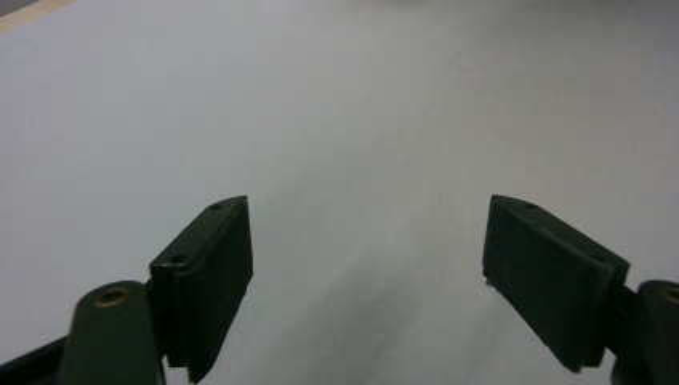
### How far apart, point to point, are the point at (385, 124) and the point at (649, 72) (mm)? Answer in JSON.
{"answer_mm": 153}

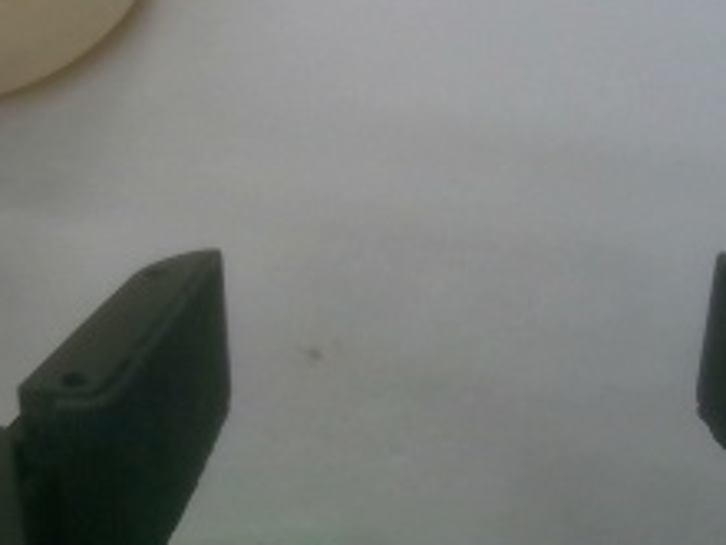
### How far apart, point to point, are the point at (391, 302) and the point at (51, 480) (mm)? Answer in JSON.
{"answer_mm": 97}

